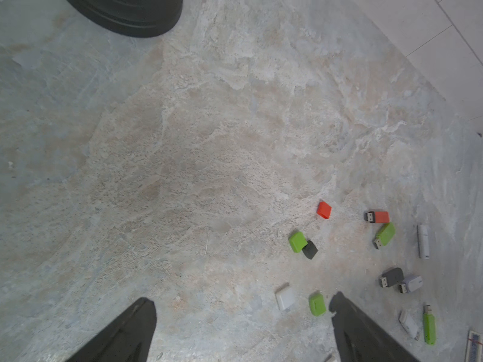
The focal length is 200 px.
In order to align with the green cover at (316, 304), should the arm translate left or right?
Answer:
Right.
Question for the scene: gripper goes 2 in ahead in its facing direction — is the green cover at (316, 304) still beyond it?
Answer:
Yes.
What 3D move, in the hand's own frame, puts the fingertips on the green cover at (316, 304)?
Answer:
Right: 3.3 in, down: 5.0 in, forward: 3.5 in.
